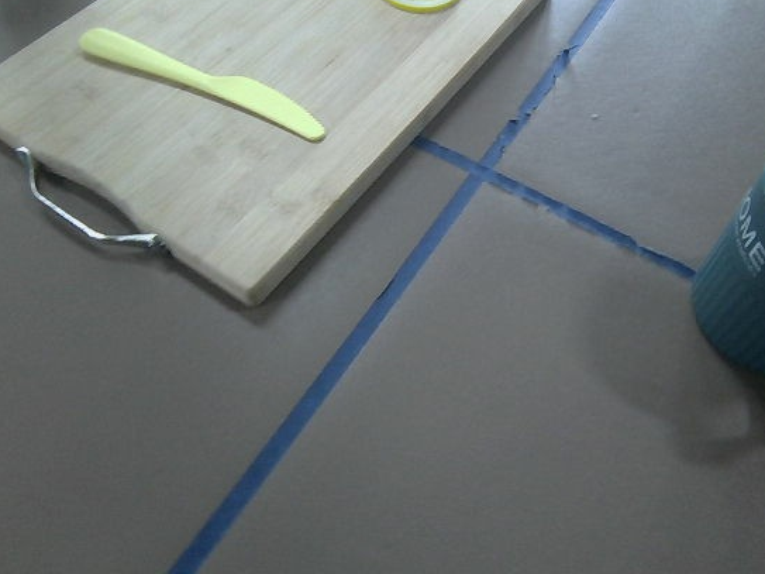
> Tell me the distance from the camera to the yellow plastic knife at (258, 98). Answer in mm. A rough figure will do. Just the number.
396
